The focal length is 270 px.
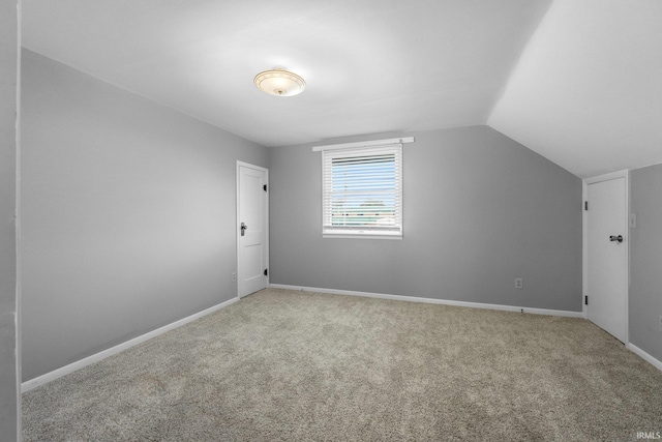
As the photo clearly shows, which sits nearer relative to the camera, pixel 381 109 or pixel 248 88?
pixel 248 88

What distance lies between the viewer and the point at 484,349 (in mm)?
2555

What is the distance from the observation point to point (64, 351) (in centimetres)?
220

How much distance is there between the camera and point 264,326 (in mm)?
3129

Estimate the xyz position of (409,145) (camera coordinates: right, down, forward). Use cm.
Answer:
(114, -110, 397)

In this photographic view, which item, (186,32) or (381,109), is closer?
(186,32)

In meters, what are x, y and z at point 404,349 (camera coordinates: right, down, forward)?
(0.70, 1.21, 2.57)

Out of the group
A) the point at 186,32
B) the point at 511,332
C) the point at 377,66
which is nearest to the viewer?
the point at 186,32

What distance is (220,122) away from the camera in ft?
11.8

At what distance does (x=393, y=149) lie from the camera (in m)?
4.07

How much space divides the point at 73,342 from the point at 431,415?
2.82 metres

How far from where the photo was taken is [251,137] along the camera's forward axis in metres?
4.21

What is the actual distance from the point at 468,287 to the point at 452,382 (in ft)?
6.43

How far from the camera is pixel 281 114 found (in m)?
3.30

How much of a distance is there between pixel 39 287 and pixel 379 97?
3335 mm

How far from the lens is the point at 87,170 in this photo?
236cm

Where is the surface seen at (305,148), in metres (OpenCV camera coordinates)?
(-0.42, -1.20, 4.54)

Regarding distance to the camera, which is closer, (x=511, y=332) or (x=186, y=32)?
(x=186, y=32)

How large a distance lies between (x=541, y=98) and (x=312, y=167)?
9.91ft

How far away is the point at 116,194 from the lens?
2561 mm

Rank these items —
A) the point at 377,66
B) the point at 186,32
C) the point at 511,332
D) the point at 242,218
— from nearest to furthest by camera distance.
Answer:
the point at 186,32
the point at 377,66
the point at 511,332
the point at 242,218

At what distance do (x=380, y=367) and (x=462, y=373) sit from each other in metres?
0.65

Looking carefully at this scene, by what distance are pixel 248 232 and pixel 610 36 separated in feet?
13.8
